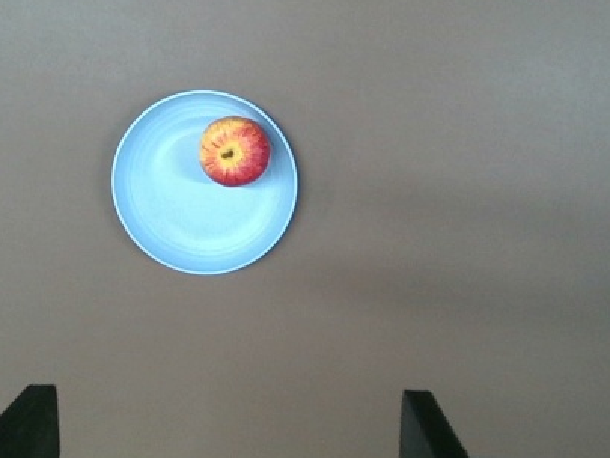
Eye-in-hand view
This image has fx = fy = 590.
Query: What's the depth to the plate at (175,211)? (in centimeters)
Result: 64.5 cm
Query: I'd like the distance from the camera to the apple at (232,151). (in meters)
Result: 0.579 m
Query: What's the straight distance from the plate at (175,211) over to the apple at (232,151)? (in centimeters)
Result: 11.4 cm
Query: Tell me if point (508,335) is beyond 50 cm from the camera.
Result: yes
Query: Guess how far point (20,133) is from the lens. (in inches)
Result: 24.5 in
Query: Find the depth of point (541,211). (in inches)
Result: 26.5 in
